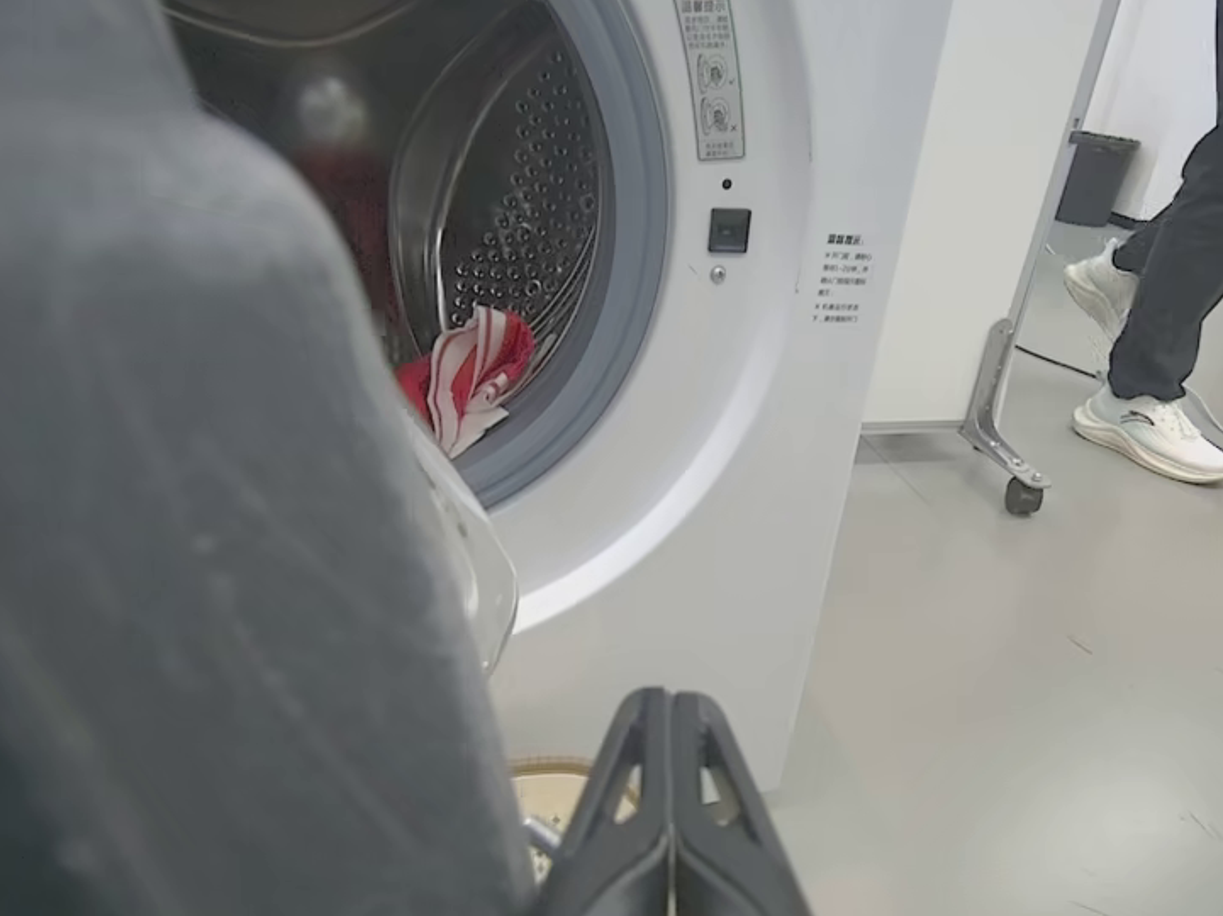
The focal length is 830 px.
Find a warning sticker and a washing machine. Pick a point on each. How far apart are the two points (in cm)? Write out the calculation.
Warning sticker: pixel (845, 260), depth ≈ 39.8 cm
Washing machine: pixel (604, 158), depth ≈ 36.5 cm
Offset across the image ≈ 11.8 cm
Depth offset = 39.8 − 36.5 = 3.3 cm
Total distance = √(offset across the image² + depth offset²) = √(11.8² + 3.3²) = 12.3 cm
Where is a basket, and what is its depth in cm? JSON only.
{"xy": [552, 777], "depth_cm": 51.3}
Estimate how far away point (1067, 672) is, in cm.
85.2
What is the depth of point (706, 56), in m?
0.34
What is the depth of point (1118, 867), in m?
0.66
